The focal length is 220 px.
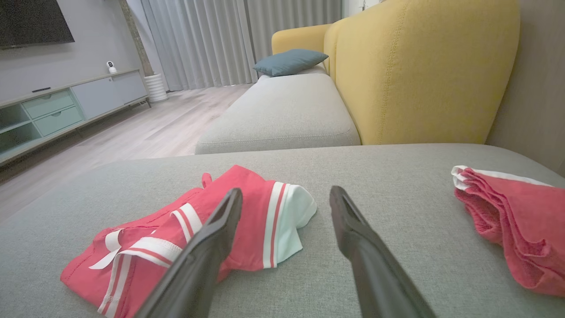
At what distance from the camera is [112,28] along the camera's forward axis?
2.716 meters

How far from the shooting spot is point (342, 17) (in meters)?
2.958

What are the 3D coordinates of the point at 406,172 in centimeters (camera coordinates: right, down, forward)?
(21.3, -0.7, 37.2)

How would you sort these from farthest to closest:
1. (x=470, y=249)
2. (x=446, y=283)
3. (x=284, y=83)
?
1. (x=284, y=83)
2. (x=470, y=249)
3. (x=446, y=283)

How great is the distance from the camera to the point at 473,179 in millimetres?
258

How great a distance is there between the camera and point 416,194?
0.321 meters

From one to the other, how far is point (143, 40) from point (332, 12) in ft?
9.534

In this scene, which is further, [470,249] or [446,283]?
[470,249]

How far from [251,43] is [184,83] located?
1423 mm

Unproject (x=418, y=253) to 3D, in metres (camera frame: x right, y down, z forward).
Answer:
(0.153, 0.087, 0.242)

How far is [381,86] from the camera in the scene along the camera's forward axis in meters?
0.548

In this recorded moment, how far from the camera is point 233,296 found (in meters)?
0.231

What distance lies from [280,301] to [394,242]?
14.9cm

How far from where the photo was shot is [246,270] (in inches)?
9.13

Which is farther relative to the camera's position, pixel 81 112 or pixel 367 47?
pixel 81 112

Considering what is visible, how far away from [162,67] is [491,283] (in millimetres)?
4698

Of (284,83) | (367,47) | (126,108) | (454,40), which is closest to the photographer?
(454,40)

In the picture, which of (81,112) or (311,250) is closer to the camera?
(311,250)

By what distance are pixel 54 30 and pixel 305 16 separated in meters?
3.003

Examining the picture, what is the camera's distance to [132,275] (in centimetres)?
22.2

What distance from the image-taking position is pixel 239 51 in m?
3.488

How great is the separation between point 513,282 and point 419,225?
0.099 meters

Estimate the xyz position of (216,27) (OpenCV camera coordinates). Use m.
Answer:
(-1.028, -2.336, 3.338)
